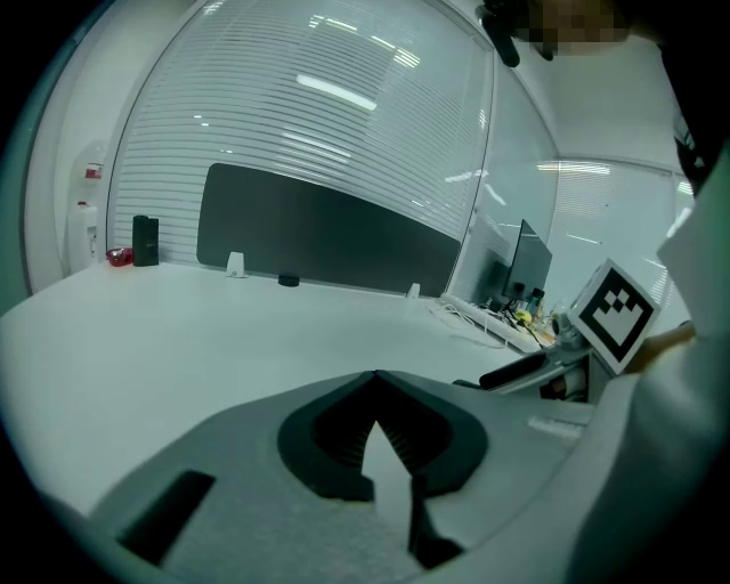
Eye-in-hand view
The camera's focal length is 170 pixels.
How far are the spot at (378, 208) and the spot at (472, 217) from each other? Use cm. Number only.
45.2

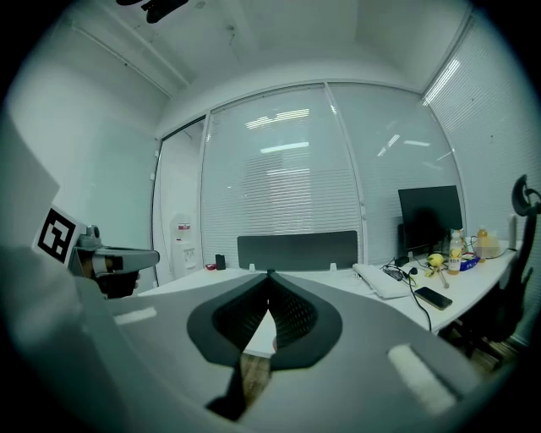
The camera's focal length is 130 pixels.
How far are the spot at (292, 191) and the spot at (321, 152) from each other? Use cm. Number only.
34.7

